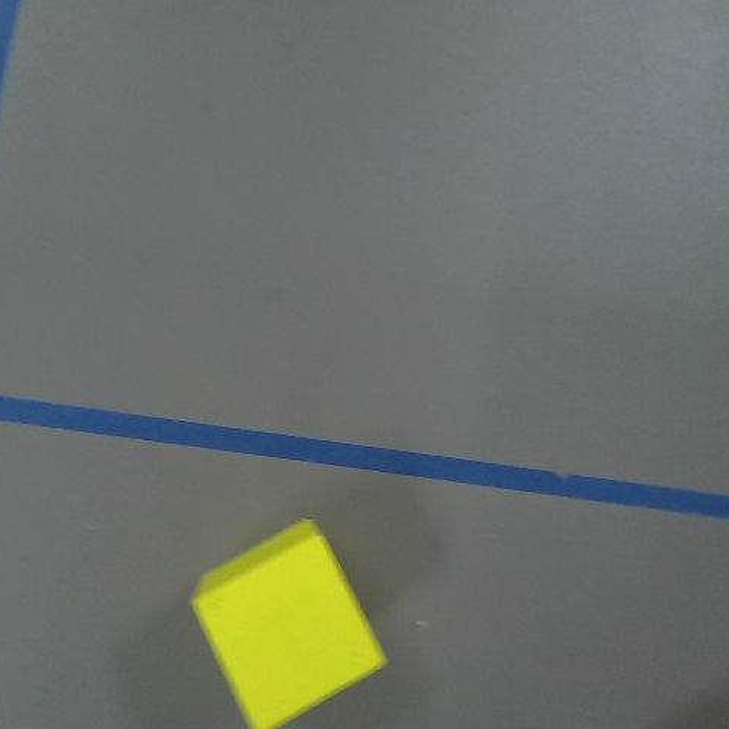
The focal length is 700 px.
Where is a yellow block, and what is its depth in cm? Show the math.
Position in the image: (283, 618)
Edge pixels: (217, 660), (351, 592)
Size in pixels = sqrt((351 - 217)^2 + (660 - 592)^2) = 150 px
Actual size: about 5.1 cm
Depth = focal length * actual size / size in pixels = 700 * 5.1 / 150 = 23.8 cm
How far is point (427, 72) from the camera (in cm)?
31.4
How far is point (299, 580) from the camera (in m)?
0.244
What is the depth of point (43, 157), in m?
0.299
